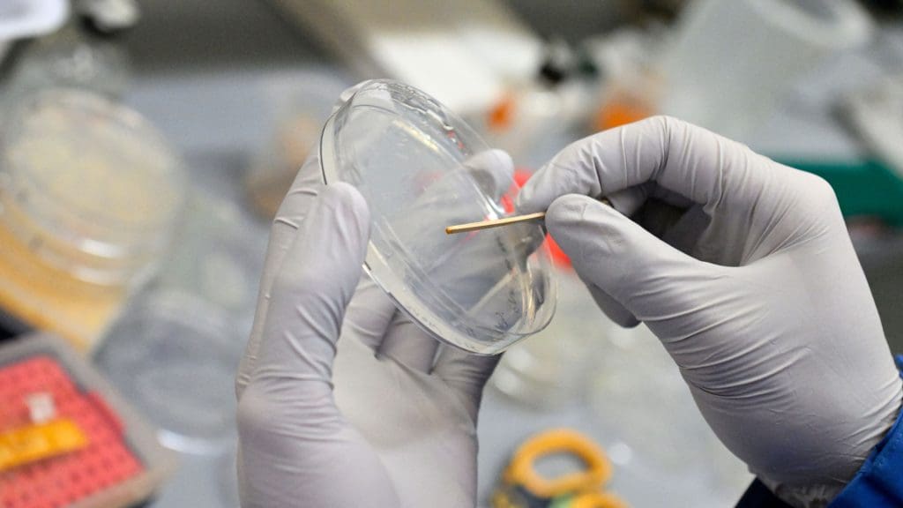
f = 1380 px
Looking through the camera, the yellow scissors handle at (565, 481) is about 55.6 centimetres away.
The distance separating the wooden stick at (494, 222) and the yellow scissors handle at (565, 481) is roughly 17.8 centimetres.
